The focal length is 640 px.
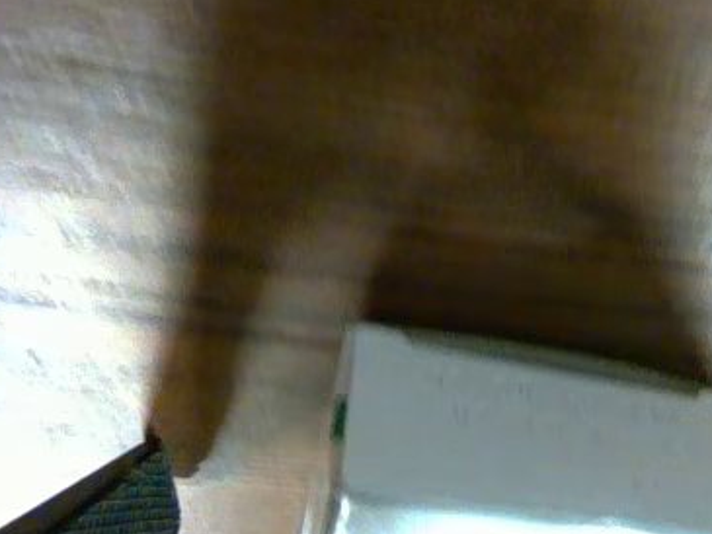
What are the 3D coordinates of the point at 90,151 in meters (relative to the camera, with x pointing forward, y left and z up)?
(0.068, 0.027, 0.012)

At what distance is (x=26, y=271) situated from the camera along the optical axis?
3.12 inches

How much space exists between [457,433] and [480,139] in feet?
0.098

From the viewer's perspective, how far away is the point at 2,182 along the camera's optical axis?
0.236 feet

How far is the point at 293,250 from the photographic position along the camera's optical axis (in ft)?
0.240

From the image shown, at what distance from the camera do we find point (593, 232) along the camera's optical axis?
0.067 metres

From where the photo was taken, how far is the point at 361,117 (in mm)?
62

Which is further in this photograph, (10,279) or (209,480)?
(209,480)

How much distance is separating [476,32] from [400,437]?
0.039 metres

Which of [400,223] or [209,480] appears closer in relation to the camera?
[400,223]

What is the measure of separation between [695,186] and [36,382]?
3.42 inches

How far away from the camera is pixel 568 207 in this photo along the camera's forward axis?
0.215 ft

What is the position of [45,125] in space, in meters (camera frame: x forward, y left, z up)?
(0.067, 0.030, 0.014)

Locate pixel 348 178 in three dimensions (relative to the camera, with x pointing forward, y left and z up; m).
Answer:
(0.067, 0.001, 0.009)

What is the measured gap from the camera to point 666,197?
2.50 inches

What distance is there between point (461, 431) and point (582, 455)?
1.3cm

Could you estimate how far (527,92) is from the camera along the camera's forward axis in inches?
2.29

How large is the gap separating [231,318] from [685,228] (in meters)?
0.054

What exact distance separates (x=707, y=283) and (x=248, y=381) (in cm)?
5.9

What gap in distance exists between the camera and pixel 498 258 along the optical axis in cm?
7.0
